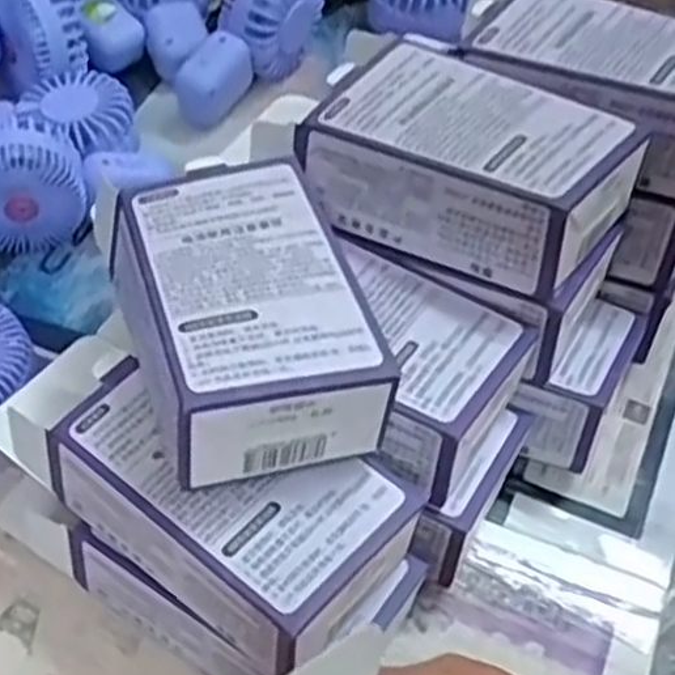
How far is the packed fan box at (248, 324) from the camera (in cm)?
36.6
